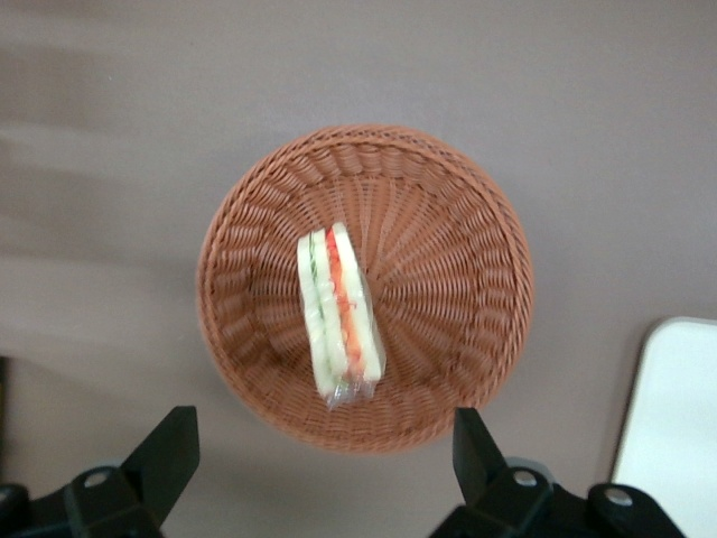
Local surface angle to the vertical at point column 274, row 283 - 86 degrees
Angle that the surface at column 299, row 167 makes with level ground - 60 degrees
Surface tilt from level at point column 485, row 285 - 61 degrees
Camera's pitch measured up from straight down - 8 degrees
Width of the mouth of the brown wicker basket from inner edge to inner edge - 27.4 cm
